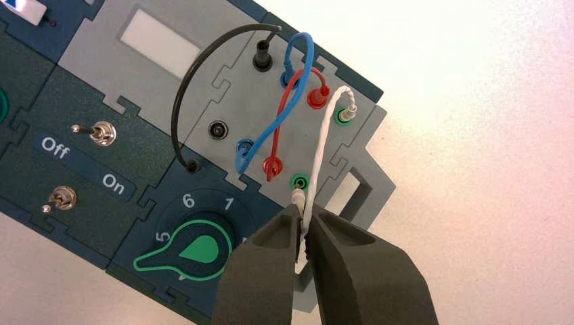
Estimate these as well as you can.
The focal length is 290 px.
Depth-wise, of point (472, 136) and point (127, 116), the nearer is point (127, 116).
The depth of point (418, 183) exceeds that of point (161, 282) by 93 mm.
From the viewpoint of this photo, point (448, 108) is 295 mm away.
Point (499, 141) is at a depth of 300 mm.
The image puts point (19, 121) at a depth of 194 mm.
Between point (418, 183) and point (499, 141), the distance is 97 mm.
